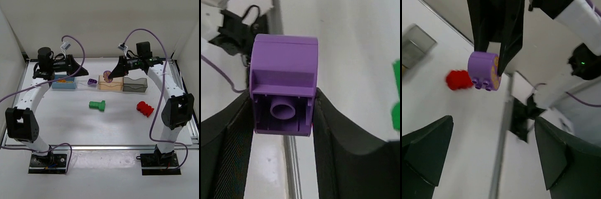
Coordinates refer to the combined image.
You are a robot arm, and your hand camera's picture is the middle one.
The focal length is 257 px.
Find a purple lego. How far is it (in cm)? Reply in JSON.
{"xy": [283, 61], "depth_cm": 12.1}
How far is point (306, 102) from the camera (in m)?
0.13
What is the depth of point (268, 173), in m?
0.54
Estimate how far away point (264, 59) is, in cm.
12.1
